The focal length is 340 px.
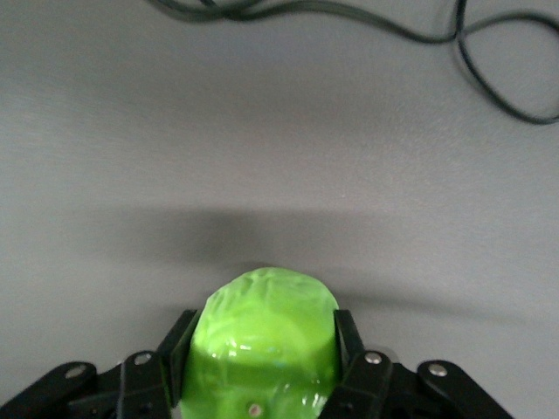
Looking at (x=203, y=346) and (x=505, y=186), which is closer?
(x=203, y=346)

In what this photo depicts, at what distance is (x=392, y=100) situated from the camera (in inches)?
7.34

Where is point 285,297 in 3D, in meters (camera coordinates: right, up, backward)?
(0.001, -0.035, -0.138)

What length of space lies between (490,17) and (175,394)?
9.28 inches

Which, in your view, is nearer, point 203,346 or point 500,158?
point 203,346

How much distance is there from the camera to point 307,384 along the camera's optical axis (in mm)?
118

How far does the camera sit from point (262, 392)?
0.376ft

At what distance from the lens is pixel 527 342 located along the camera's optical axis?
7.61 inches

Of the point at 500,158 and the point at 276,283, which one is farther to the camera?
the point at 500,158

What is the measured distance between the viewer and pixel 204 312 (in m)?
0.140

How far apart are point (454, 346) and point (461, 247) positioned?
2.33 inches

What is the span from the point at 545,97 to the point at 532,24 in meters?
0.039

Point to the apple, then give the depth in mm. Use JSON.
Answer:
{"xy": [261, 340], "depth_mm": 119}

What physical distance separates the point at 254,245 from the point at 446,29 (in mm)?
160

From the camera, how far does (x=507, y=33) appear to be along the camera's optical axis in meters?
0.180

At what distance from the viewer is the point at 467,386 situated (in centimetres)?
9.7

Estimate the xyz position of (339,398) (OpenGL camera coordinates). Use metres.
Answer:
(0.015, -0.049, -0.087)

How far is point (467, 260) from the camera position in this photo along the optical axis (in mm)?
191
